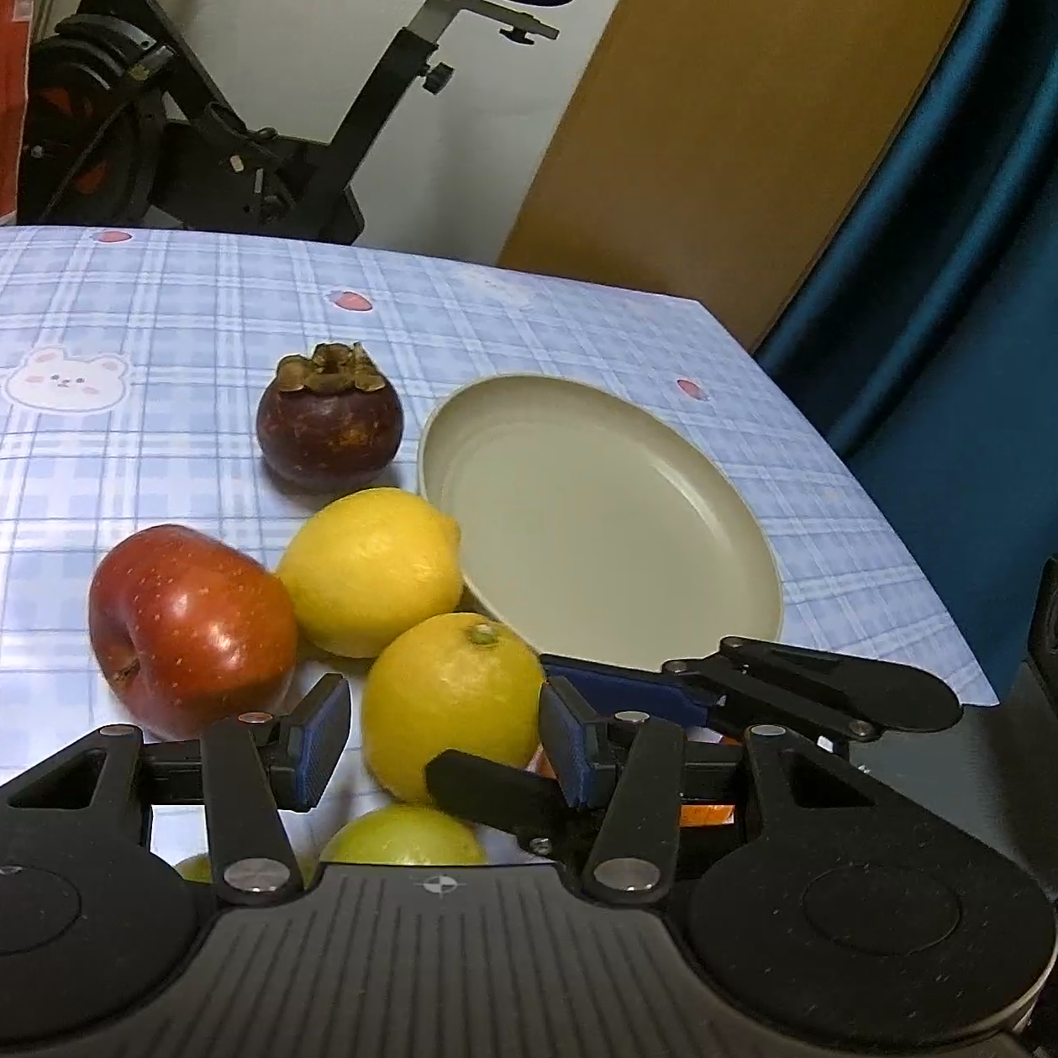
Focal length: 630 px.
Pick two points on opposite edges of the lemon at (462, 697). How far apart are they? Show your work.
Actual size ≈ 5.3 cm
Opposite edges: (362, 735), (540, 668)
Size in pixels = √((540 − 362)² + (735 − 668)²) = 190 px
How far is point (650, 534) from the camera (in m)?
0.315
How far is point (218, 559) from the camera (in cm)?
16.5
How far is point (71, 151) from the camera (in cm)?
82.4
